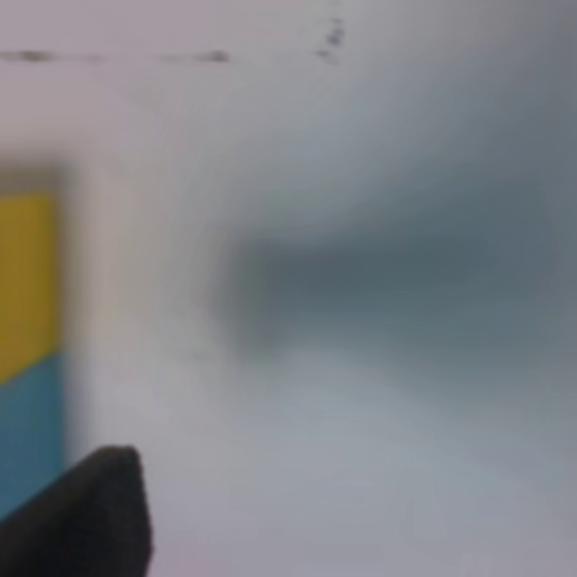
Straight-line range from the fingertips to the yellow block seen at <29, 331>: 0.114 m.
